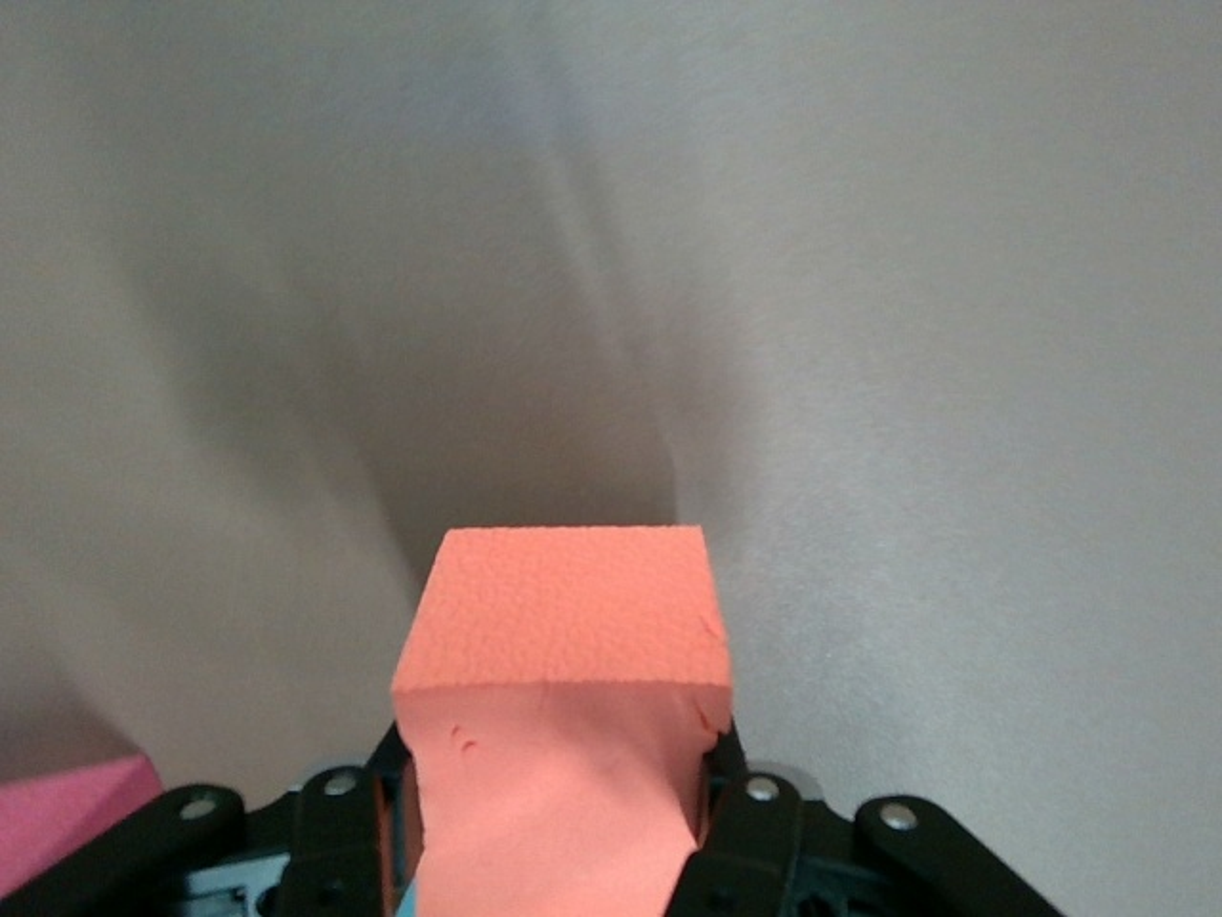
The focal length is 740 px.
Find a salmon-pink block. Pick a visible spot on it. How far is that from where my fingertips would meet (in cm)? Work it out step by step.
Where the fingertips would meet: at (570, 746), depth ≈ 16.4 cm
Salmon-pink block: at (562, 688), depth ≈ 12.0 cm
Forward = object depth − fingertip depth = 12.0 − 16.4 = -4.4 cm
Right of the fingertips ≈ 0.1 cm
Down from the fingertips ≈ -2.6 cm
Straight-line distance = √(forward² + right² + down²) = √((-4.4)² + 0.1² + (-2.6)²) = 5.1 cm
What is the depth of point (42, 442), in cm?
19.6
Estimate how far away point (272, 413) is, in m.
0.19
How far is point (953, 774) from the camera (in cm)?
20.6
